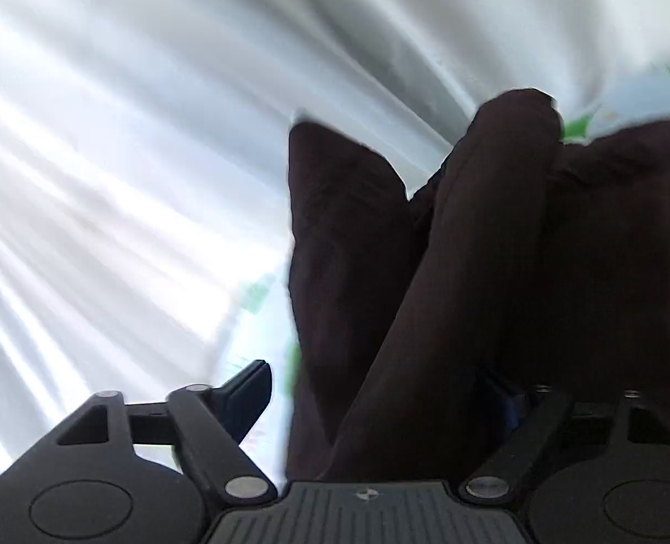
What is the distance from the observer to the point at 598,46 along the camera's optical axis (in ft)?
1.116

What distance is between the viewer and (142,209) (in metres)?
0.721

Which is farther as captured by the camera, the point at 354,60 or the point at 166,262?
the point at 166,262

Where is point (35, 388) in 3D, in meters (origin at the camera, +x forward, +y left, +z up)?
(0.656, 0.628, -0.239)

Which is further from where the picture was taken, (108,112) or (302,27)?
(108,112)

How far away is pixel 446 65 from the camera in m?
0.431

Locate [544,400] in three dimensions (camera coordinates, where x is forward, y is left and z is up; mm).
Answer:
(80, -47, -29)

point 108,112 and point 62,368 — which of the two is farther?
point 62,368

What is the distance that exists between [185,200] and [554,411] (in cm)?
73.8

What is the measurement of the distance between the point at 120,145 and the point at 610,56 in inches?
29.06

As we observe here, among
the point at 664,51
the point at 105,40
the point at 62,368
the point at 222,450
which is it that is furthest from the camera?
the point at 62,368

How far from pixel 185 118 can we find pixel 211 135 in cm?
5.0

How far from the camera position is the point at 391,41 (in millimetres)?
418

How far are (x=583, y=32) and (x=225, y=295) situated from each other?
782mm

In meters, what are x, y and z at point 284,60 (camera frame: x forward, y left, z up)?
(0.457, 0.067, 0.262)

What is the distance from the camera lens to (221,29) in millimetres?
428

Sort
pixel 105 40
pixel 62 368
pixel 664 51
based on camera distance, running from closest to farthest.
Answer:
pixel 664 51, pixel 105 40, pixel 62 368

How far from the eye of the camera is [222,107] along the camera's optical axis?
546 mm

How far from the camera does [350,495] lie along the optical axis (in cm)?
5.4

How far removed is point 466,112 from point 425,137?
6.5 centimetres

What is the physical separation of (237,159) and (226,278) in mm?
287

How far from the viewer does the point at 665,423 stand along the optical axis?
0.201 feet

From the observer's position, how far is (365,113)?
1.637 feet
